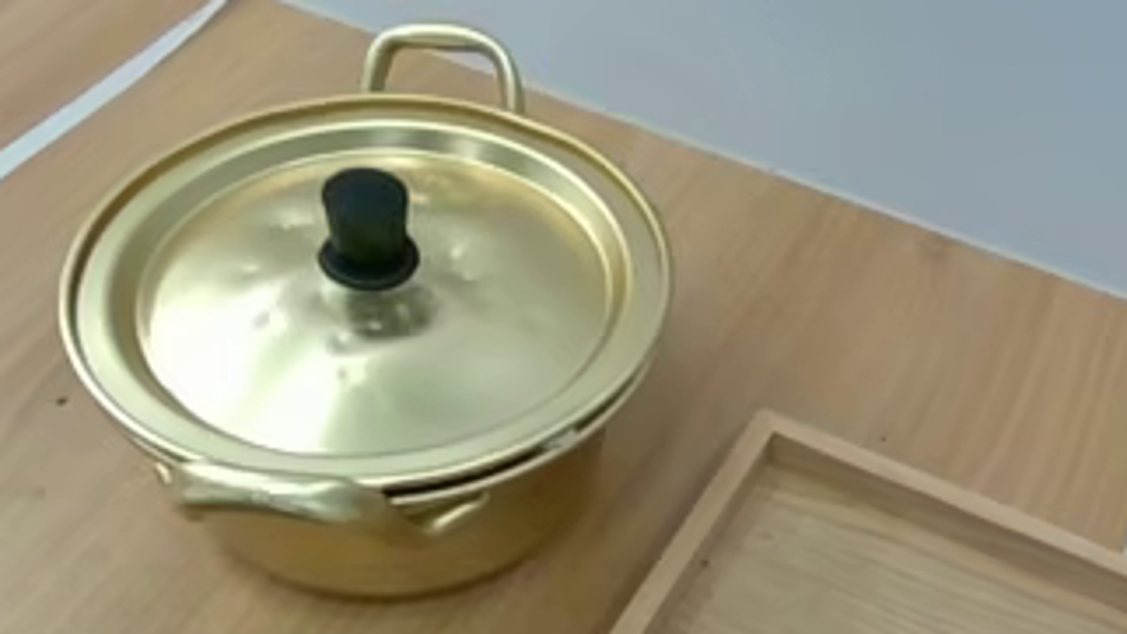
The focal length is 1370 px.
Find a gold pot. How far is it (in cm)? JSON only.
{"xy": [372, 313], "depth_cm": 37.7}
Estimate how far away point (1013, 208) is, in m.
0.53
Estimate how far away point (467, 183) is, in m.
0.43
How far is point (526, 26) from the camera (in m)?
0.57
